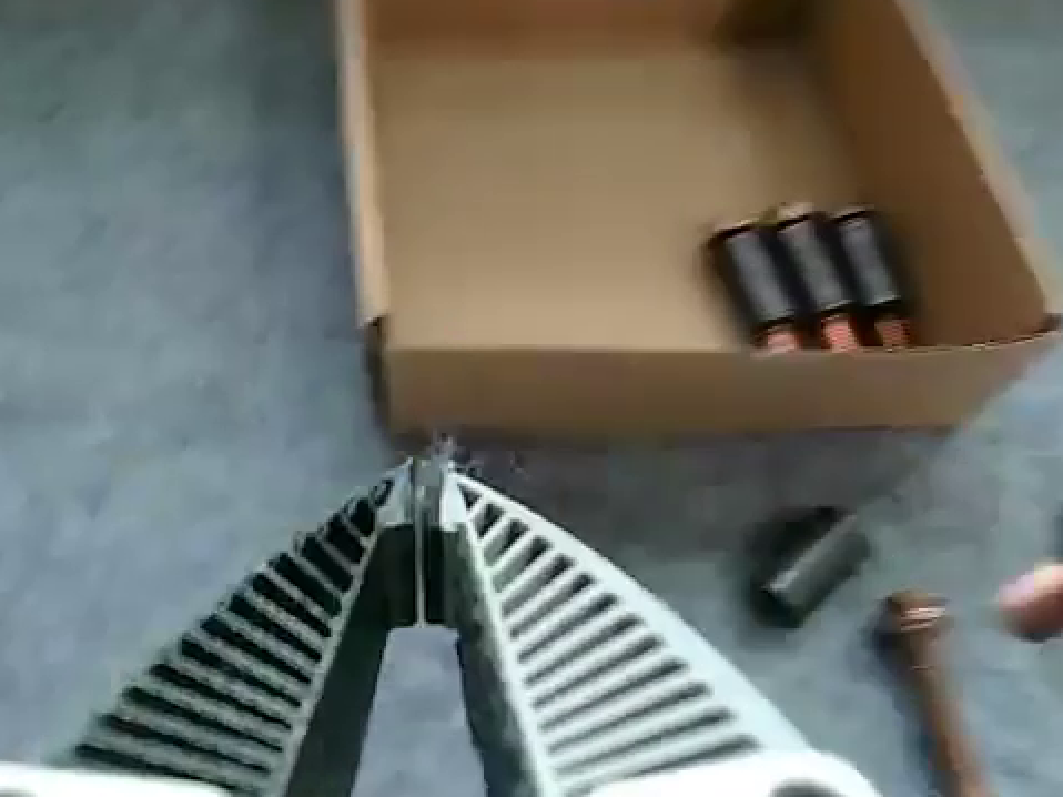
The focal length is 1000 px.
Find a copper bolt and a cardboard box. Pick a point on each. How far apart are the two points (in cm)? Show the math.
Copper bolt: at (913, 616), depth ~ 26.4 cm
Cardboard box: at (595, 76), depth ~ 37.7 cm
Offset in the image plane ~ 18.2 cm
Depth offset = 37.7 - 26.4 = 11.3 cm
Total distance = sqrt(offset in the image plane**2 + depth offset**2) = sqrt(18.2**2 + 11.3**2) = 21.4 cm
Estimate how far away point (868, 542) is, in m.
0.271
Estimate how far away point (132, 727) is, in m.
0.083
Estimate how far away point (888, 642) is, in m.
0.264
